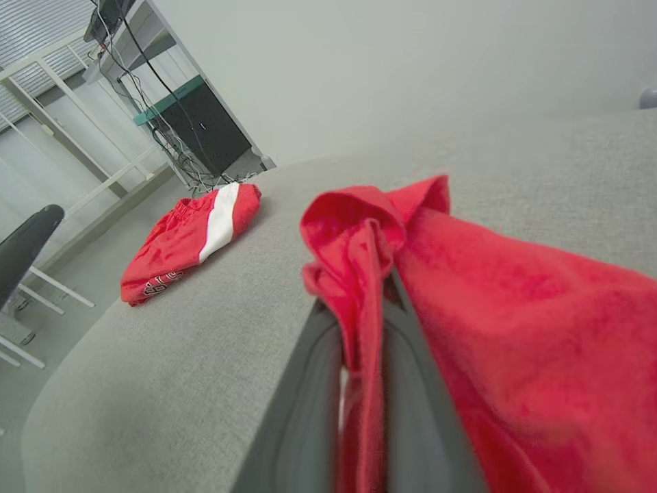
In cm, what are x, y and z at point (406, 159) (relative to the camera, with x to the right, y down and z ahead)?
(8.4, -9.4, 35.4)

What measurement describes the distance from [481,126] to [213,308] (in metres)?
0.56

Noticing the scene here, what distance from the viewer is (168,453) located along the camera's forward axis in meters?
0.22

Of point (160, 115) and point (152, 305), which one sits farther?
point (160, 115)

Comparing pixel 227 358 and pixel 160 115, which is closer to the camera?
pixel 227 358

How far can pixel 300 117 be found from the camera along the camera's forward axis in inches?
35.47

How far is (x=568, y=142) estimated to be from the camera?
0.815ft

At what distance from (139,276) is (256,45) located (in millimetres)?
658

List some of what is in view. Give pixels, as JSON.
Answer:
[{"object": "red cloth", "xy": [545, 329]}]

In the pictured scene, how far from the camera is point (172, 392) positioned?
0.26m

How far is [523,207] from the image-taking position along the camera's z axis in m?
0.21

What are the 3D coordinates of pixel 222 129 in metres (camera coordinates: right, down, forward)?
(-0.702, -0.785, 2.305)

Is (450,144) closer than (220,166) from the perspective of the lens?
Yes

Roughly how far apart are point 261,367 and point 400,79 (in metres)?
0.60

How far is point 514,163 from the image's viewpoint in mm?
258

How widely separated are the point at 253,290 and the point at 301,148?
77.1 cm

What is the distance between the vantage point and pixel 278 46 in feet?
2.51

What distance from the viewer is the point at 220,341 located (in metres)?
0.27
